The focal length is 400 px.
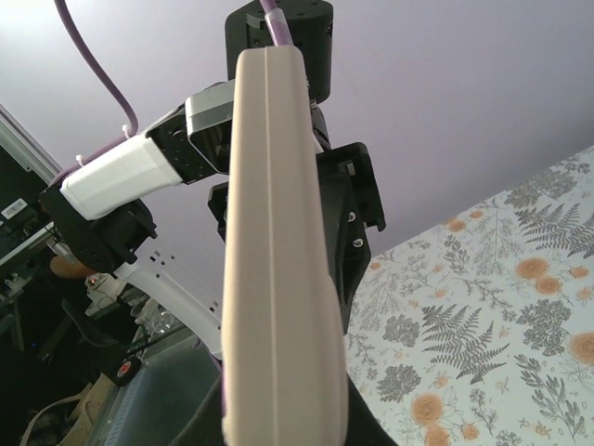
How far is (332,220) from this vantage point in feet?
0.66

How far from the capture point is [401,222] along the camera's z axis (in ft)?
2.75

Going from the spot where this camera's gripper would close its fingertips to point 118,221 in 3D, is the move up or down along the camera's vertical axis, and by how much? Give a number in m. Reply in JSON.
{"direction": "up", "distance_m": 0.036}

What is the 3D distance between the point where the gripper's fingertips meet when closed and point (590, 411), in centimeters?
45.5

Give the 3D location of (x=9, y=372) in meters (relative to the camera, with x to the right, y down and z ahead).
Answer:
(-0.975, 0.505, 1.291)

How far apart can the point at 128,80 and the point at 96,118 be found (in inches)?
4.00

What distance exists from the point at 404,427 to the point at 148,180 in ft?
1.19

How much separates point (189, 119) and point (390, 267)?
62.5 cm

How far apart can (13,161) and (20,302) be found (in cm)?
292.4

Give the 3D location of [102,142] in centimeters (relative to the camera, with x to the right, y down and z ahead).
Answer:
(-37.9, -15.6, 75.8)

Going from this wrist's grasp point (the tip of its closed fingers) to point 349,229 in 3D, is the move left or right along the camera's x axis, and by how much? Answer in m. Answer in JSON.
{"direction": "right", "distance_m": 0.032}

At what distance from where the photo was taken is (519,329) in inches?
20.28

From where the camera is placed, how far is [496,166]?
0.78 meters

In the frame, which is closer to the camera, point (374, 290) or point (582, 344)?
point (582, 344)

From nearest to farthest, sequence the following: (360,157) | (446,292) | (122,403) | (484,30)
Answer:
(360,157), (446,292), (484,30), (122,403)

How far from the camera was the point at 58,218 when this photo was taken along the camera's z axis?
0.45 meters

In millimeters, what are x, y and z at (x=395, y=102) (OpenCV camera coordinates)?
(177, -216, 725)

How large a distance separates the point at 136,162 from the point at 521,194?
64.0 centimetres

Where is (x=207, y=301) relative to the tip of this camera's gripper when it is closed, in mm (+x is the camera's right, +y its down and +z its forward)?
(-120, 72, 442)

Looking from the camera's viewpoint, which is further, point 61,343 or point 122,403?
point 61,343

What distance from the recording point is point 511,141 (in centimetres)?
76.0

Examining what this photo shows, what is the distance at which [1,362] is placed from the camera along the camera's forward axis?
129.8 centimetres

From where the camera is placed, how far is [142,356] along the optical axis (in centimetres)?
102.2

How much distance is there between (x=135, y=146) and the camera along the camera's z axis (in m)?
0.35

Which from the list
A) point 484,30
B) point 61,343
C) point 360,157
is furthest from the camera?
point 61,343

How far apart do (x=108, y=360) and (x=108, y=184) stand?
117.1cm

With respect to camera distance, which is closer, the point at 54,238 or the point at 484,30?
the point at 484,30
